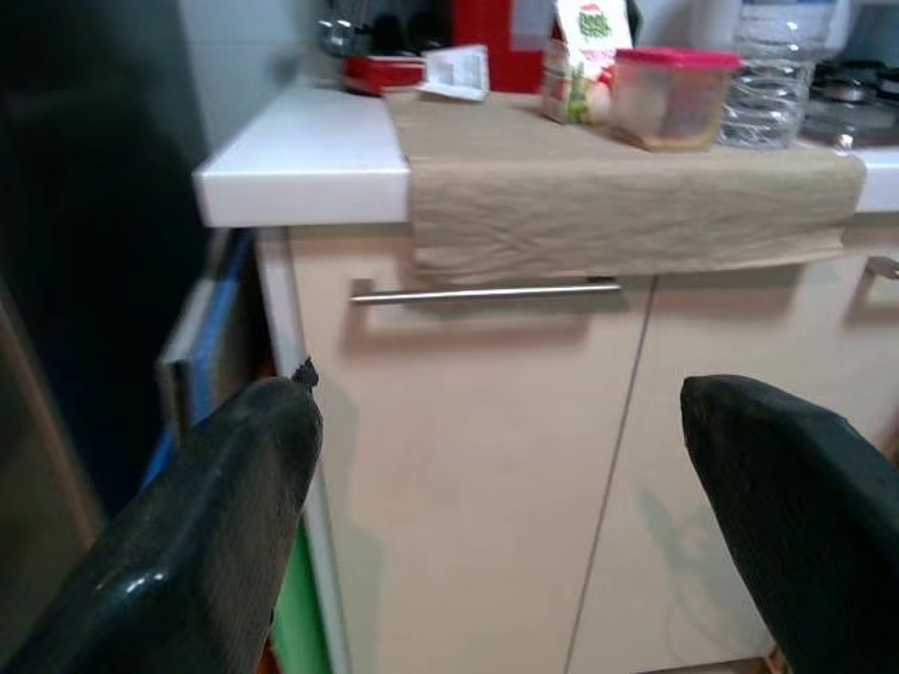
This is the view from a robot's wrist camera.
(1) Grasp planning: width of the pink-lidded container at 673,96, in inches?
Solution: 3.4
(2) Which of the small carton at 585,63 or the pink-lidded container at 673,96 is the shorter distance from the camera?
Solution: pink-lidded container
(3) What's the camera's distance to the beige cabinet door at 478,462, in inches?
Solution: 21.0
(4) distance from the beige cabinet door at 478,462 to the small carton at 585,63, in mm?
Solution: 368
